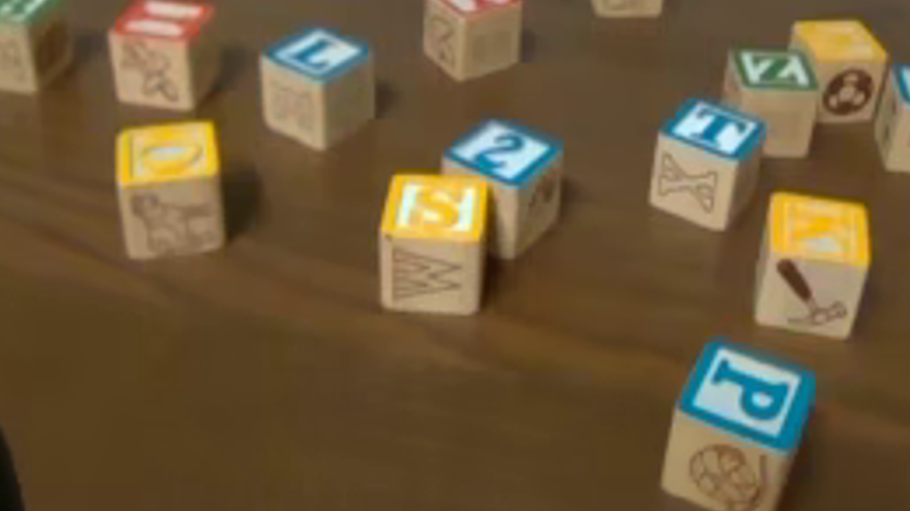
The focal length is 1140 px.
Set the gripper width for the yellow-topped cube near <166, 155>: how wide is it?
1) 0.013 metres
2) 0.006 metres
3) 0.003 metres
4) 0.029 metres
Answer: 4) 0.029 metres
Along the viewing direction, how far away is the yellow-topped cube near <166, 155>?
1) 0.956 metres
2) 0.354 metres
3) 1.571 metres
4) 0.581 metres
Answer: 2) 0.354 metres
Length of the yellow-topped cube near <166, 155>?
1) 0.025 metres
2) 0.041 metres
3) 0.016 metres
4) 0.010 metres
Answer: 2) 0.041 metres
Estimate how far from the lens the green-faced cube near <12, 33> is.
1) 0.660 metres
2) 0.262 metres
3) 0.165 metres
4) 0.416 metres
Answer: 4) 0.416 metres
